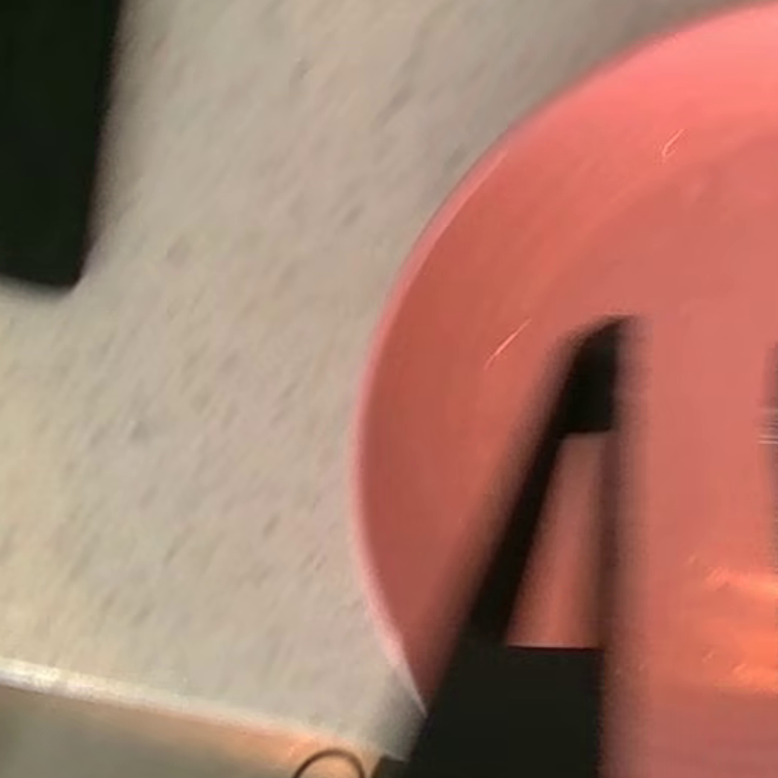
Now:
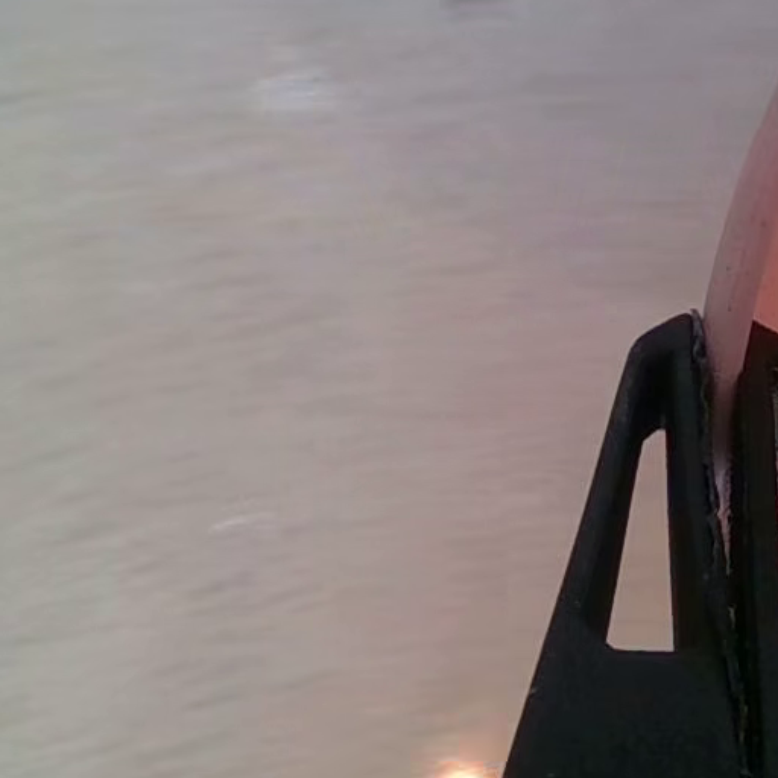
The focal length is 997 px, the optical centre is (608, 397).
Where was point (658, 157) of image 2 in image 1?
out of view
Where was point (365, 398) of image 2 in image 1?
out of view
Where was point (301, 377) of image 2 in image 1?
out of view
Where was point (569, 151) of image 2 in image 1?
out of view
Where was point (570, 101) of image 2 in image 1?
out of view
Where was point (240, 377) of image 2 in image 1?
out of view
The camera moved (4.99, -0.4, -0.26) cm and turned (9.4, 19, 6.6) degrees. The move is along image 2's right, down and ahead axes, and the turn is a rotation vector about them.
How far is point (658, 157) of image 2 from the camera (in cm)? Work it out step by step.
In image 1: out of view, so can't triangulate
Depth ≈ 25.9 cm
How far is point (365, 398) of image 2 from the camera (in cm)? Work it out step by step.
In image 1: out of view, so can't triangulate
Depth ≈ 23.8 cm
